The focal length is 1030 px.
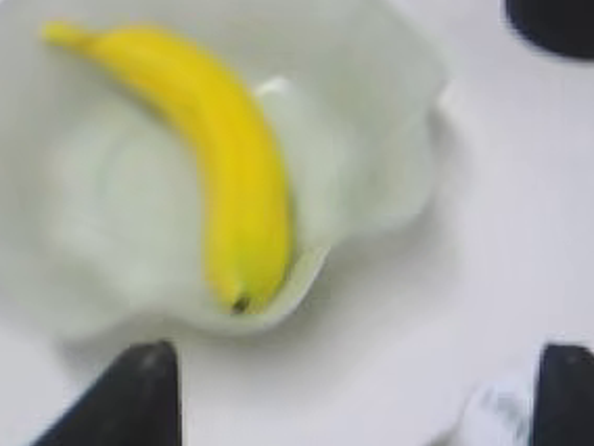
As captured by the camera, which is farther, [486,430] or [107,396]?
[486,430]

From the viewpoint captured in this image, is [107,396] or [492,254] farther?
[492,254]

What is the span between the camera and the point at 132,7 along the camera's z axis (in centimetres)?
46.4

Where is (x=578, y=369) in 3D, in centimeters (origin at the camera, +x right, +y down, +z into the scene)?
(2.9, 1.5, 10.9)

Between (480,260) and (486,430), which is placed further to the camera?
(480,260)

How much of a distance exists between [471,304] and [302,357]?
0.070m

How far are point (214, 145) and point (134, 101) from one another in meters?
0.080

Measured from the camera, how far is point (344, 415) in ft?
1.247

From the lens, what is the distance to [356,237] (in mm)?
373

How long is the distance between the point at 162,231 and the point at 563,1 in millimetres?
207

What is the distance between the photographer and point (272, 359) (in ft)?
1.296

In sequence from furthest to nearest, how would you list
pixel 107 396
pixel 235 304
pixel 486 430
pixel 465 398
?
1. pixel 465 398
2. pixel 235 304
3. pixel 486 430
4. pixel 107 396

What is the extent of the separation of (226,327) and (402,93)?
0.428ft

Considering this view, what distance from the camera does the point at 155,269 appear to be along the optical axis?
1.371 ft

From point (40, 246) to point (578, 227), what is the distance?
0.711 ft

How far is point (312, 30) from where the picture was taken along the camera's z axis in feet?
1.510

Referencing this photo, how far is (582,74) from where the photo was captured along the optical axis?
0.476m

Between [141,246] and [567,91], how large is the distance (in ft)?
0.678

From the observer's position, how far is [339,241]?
0.371 metres

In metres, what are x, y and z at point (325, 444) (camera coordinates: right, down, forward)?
(0.010, 0.078, 0.374)

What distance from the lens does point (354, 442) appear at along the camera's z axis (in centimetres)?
37.3

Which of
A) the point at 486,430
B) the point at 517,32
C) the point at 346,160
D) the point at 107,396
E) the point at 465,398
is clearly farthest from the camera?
the point at 517,32

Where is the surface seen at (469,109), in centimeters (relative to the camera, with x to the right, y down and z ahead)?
(7.9, -5.2, 46.7)
